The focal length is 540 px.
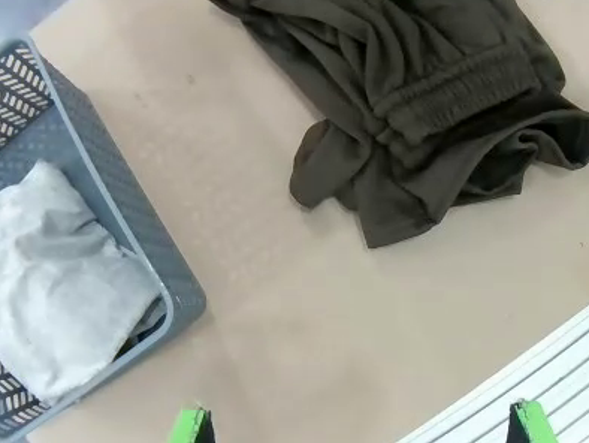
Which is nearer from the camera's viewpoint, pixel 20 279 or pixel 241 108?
pixel 20 279

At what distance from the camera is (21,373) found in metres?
0.418

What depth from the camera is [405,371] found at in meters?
0.480

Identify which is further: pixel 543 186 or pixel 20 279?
pixel 543 186

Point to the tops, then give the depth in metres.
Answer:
(38, 271), 0.415 metres

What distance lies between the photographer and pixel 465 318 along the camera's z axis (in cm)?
47.8

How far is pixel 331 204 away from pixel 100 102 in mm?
269

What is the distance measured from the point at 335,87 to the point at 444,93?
0.321 ft

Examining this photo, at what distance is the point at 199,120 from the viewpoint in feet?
1.734

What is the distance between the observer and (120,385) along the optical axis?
1.678 feet

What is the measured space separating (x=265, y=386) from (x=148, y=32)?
15.16 inches

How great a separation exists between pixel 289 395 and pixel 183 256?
16.7 centimetres

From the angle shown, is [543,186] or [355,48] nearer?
[355,48]

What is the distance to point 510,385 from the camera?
600 millimetres

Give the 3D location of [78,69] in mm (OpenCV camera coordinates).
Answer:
(-241, -168, 554)

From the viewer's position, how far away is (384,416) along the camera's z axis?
1.566 ft

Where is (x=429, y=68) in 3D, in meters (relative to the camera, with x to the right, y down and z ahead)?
(0.113, -0.132, 0.440)

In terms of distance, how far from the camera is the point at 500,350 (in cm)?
47.0
